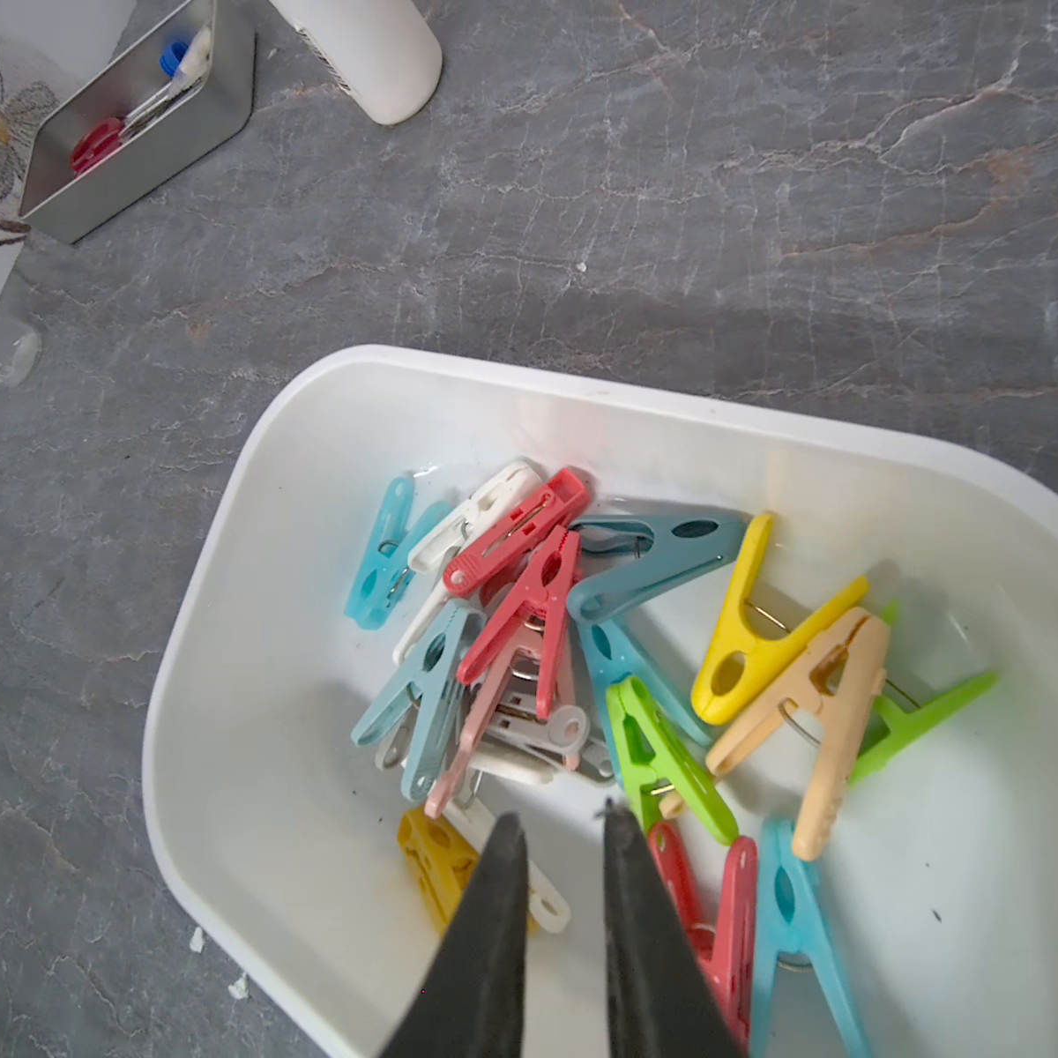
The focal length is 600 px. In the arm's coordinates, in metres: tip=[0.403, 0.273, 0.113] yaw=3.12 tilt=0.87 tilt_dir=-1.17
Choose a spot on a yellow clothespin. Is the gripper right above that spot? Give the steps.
Yellow clothespin: pixel (748, 659)
Spot straight below the gripper: (679, 796)
Gap right in the image ≈ 0.020 m
Gap up in the image ≈ 0.034 m
Image right, in the arm's axes = (cos(yaw), sin(yaw)) = (cos(3.12), sin(3.12)) = (-1.000, 0.022)
Image up, in the arm's axes = (-sin(yaw), cos(yaw)) = (-0.022, -1.000)
Move = gap right × image right + gap up × image up = 0.020 × (-1.000, 0.022) + 0.034 × (-0.022, -1.000) = (-0.021, -0.034) m
Goal = tip + move = (0.403, 0.273) + (-0.021, -0.034) = (0.382, 0.239) m
Distance to move = √((-0.021)² + (-0.034)²) = 0.040 m
Lined up (within 0.02 m)? 0.040 ≥ 0.02, so no
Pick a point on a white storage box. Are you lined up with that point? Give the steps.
White storage box: pixel (1007, 865)
Spot straight below the gripper: (679, 796)
Gap right in the image ≈ 0.075 m
Gap up in the image ≈ -0.011 m
Image right, in the arm's axes = (cos(yaw), sin(yaw)) = (cos(3.12), sin(3.12)) = (-1.000, 0.022)
Image up, in the arm's axes = (-sin(yaw), cos(yaw)) = (-0.022, -1.000)
Move = gap right × image right + gap up × image up = 0.075 × (-1.000, 0.022) + (-0.011) × (-0.022, -1.000) = (-0.075, 0.013) m
Goal = tip + move = (0.403, 0.273) + (-0.075, 0.013) = (0.328, 0.286) m
Distance to move = √((-0.075)² + 0.013²) = 0.076 m
Lined up (within 0.02 m)? 0.076 ≥ 0.02, so no
